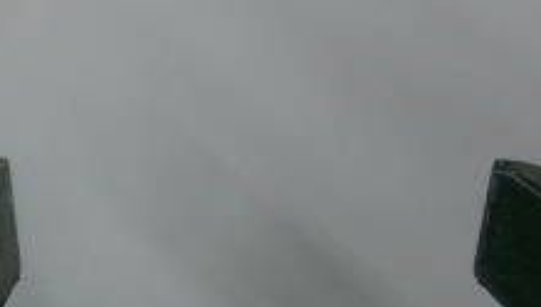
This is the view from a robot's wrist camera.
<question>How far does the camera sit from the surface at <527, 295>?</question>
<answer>0.090 m</answer>
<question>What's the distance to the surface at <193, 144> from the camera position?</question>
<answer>0.152 m</answer>
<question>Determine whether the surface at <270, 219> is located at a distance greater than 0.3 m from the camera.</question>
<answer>no</answer>
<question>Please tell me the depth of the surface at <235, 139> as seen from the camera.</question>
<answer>0.153 m</answer>
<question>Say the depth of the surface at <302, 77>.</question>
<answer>0.161 m</answer>
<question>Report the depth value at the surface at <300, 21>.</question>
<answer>0.167 m</answer>
